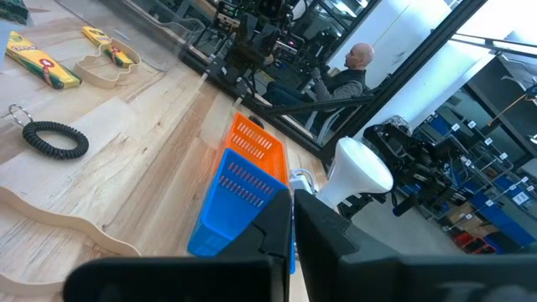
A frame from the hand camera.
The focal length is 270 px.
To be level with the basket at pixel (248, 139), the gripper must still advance 414 millimetres.
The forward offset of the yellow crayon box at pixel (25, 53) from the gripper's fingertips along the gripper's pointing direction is 251 millimetres.
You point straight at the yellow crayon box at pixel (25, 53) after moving 308 millimetres to the left and 58 millimetres up.
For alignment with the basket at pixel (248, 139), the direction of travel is left.
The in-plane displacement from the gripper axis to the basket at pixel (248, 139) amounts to 54 millimetres to the left and 101 millimetres down.
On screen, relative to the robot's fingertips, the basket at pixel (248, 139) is higher.
